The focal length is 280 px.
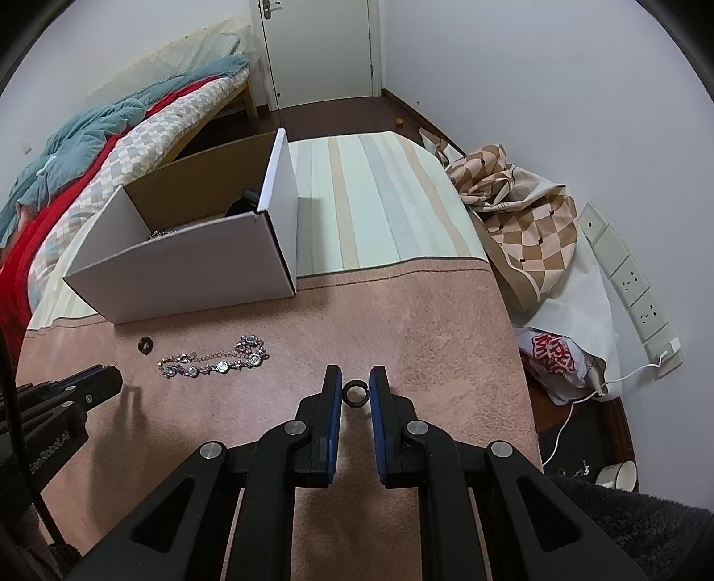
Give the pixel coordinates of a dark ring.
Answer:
[356, 393]

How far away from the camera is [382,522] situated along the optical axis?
0.100 m

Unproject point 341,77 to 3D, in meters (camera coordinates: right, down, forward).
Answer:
(-0.113, -1.752, 1.605)

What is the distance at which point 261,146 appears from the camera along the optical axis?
0.187m

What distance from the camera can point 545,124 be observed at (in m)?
0.496

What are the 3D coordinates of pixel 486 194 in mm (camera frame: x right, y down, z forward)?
(298, -248, 544)

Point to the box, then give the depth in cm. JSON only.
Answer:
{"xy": [188, 277], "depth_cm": 14.2}

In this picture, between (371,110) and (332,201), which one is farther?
(371,110)

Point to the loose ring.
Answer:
(145, 344)

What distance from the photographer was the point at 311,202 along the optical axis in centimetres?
22.7

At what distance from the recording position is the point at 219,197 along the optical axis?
0.715ft

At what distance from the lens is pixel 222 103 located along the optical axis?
998 mm

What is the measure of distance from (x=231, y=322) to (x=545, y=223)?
0.626 m

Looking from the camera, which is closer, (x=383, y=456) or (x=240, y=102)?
(x=383, y=456)

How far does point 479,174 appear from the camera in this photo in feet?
1.740

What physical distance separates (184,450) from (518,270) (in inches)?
21.86

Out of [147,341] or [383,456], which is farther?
[147,341]

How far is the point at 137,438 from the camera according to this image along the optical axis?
0.120m

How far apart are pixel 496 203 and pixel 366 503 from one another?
631 millimetres

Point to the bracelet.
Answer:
(214,362)

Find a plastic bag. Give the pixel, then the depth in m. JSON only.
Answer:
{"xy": [554, 358], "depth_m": 0.398}

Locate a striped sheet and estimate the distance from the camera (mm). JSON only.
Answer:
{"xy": [379, 201], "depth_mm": 222}

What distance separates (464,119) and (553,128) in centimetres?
51.8
